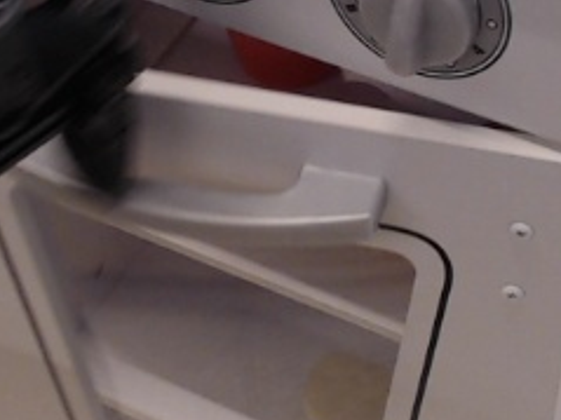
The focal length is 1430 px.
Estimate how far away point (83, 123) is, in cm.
42.8
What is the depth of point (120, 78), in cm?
42.7
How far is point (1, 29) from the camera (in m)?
0.363
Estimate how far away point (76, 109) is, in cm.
43.1
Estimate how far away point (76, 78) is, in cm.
42.7
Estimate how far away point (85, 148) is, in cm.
44.8
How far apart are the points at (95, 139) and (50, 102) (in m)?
0.019
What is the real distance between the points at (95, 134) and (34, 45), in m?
0.034
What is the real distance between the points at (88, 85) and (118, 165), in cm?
3.6
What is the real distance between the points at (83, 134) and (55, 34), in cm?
3.7
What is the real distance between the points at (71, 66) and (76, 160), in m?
0.057
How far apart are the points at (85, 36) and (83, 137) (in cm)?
3.8
